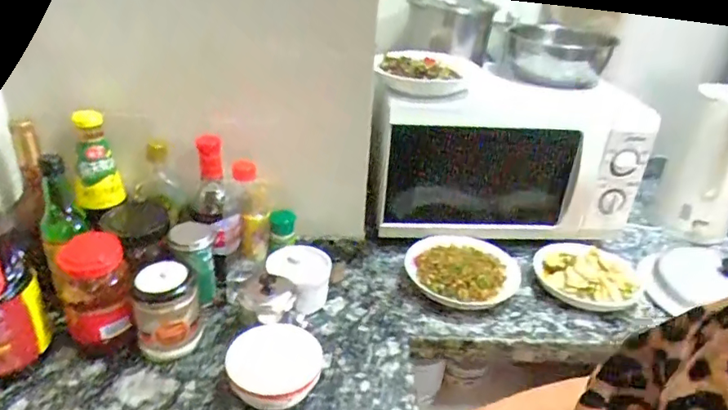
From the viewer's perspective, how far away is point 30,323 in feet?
2.158

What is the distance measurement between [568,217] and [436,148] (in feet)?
0.923

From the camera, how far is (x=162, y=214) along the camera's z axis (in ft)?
2.745

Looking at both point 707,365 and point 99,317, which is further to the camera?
point 99,317

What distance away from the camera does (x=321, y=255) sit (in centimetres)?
86.1

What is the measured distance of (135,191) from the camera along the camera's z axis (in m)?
0.834

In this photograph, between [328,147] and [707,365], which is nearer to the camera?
[707,365]

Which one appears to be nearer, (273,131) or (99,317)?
(99,317)

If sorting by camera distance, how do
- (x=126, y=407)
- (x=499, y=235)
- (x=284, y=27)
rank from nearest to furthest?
(x=126, y=407)
(x=284, y=27)
(x=499, y=235)

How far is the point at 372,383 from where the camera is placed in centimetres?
70.5

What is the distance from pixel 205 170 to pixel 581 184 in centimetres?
63.6

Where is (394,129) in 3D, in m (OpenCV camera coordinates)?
(0.054, -0.132, 0.921)

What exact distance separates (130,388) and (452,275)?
1.715ft

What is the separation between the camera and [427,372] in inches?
43.54

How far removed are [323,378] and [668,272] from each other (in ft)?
2.270

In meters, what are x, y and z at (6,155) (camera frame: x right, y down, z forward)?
(-0.524, -0.072, 0.771)

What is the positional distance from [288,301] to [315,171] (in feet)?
1.404

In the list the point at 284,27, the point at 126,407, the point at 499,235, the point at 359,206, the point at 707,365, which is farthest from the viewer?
the point at 359,206

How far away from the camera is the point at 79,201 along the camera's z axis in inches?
30.54

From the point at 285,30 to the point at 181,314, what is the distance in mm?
493

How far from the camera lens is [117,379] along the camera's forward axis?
68.3 cm

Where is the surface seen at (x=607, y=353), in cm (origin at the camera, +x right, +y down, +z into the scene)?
(38.3, 23.3, 82.7)

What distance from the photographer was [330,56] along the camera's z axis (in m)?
0.836
